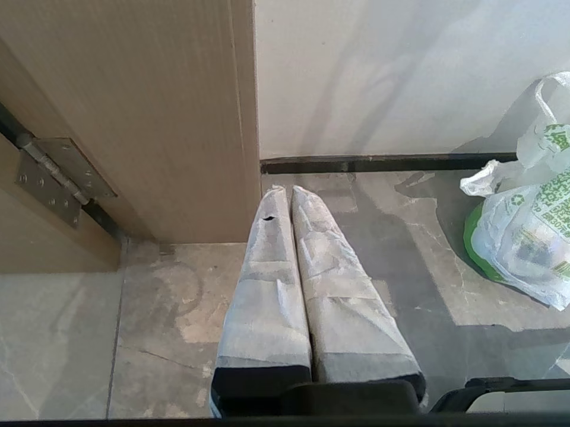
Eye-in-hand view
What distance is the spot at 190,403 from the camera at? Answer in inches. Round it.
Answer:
About 24 inches.
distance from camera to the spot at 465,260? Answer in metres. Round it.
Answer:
About 0.75 metres.
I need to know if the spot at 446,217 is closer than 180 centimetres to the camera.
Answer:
Yes.
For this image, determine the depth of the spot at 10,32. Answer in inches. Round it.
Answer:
About 11 inches.
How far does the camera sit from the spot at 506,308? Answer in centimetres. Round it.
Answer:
About 71 centimetres.
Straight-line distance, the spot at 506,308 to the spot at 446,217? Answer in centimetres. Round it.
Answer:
About 19 centimetres.
